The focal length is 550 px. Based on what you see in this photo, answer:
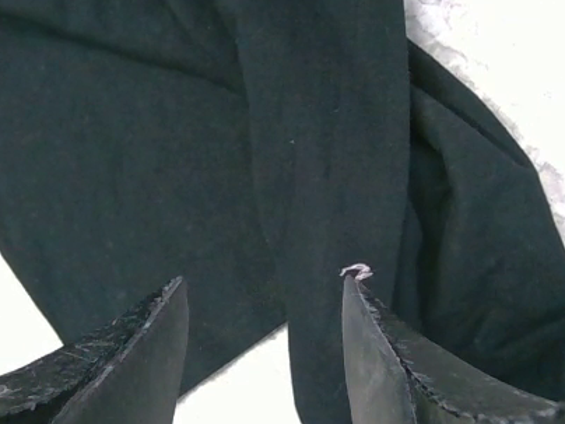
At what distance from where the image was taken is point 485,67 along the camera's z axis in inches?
9.47

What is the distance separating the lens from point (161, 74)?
10.87 inches

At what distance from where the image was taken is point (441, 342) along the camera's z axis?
23.5cm

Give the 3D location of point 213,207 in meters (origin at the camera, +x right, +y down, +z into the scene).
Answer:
(-0.035, -0.002, 0.275)

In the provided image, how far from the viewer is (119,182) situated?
28.8cm

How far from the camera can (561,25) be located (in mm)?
232

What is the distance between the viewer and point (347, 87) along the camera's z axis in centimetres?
21.9

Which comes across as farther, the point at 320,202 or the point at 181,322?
the point at 320,202

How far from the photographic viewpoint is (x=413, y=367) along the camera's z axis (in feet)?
0.285

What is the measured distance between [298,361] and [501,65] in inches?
6.06

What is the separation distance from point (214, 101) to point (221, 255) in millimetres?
76

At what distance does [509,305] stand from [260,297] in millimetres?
114

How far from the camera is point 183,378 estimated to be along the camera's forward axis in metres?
0.285

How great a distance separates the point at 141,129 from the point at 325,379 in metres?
0.154

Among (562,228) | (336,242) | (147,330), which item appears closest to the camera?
(147,330)

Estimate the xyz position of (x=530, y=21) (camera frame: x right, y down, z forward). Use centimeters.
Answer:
(10.6, -8.1, 23.5)

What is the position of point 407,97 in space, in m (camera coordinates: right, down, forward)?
(0.049, -0.045, 0.216)

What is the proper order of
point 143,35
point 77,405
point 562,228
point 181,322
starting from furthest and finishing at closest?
point 143,35 → point 562,228 → point 181,322 → point 77,405

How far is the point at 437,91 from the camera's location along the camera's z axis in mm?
230

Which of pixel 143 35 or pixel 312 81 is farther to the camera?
pixel 143 35

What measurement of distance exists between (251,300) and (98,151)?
112mm

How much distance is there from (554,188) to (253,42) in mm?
142

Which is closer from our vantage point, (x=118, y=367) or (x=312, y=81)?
(x=118, y=367)
